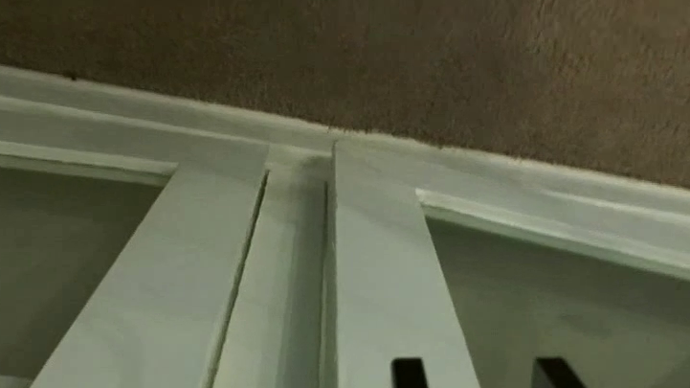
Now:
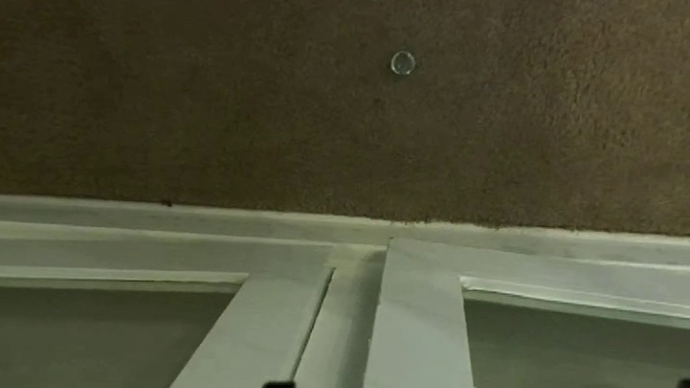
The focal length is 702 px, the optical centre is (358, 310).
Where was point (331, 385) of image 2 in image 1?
[287, 296]
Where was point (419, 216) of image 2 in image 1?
[360, 125]
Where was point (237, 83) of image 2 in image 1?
out of view
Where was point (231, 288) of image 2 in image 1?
[156, 180]
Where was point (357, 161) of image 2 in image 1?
[299, 53]
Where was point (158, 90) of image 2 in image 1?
out of view
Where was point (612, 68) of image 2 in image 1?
out of view
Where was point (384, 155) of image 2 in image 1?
[329, 50]
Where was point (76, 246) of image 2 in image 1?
out of view
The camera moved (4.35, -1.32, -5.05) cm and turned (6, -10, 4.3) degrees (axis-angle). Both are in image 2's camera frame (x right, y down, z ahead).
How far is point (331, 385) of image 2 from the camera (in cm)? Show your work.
In image 1: (287, 296)
Lens distortion: small
With the camera's turn undone = (287, 296) rotated by (-6, 10, -4.3) degrees = (412, 370)
Disparity in x = 412 − 331 = 81 px
Pixels from centre = 412 − 358 = 54 px
Depth = (focal length × move right − pixels from centre × move ahead) ÷ disparity = (702 × 4.35 − 54 × (-5.05)) ÷ 81 = (3053.7 − (-272.7)) ÷ 81 = 3326.4 ÷ 81 = 41.1 cm
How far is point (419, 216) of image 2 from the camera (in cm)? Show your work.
In image 1: (360, 125)
Lens distortion: small
With the camera's turn undone = (360, 125) rotated by (-6, 10, -4.3) degrees = (471, 196)
Disparity in x = 471 − 419 = 52 px
Pixels from centre = 471 − 358 = 113 px
Depth = (focal length × move right − pixels from centre × move ahead) ÷ disparity = (702 × 4.35 − 113 × (-5.05)) ÷ 52 = (3053.7 − (-570.65)) ÷ 52 = 3624.35 ÷ 52 = 69.7 cm
